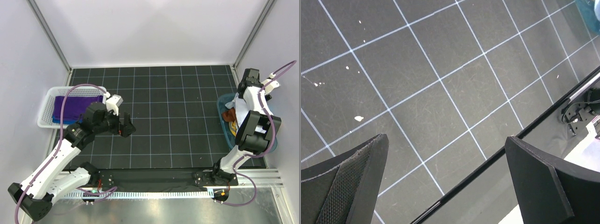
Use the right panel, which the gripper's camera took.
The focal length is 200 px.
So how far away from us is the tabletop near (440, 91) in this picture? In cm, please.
~36.6 cm
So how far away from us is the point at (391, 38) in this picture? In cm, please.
~33.8 cm
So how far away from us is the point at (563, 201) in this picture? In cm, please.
~7.4 cm
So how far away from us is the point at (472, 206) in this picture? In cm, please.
~37.6 cm
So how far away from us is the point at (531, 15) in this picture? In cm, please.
~44.9 cm
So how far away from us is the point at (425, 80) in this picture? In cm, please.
~35.6 cm
